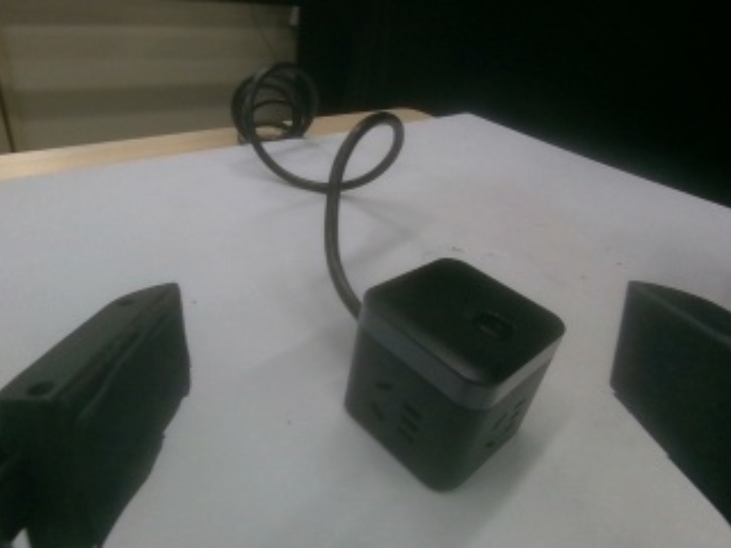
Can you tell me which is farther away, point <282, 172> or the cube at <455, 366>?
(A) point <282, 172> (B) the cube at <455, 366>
(A) point <282, 172>

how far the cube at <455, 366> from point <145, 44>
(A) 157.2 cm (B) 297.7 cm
(A) 157.2 cm

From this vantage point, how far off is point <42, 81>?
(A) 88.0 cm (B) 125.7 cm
(B) 125.7 cm

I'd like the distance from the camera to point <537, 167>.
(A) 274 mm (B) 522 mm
(B) 522 mm

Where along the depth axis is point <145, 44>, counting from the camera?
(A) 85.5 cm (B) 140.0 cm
(B) 140.0 cm

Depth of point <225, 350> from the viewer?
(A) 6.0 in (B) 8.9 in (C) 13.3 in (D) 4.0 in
(B) 8.9 in

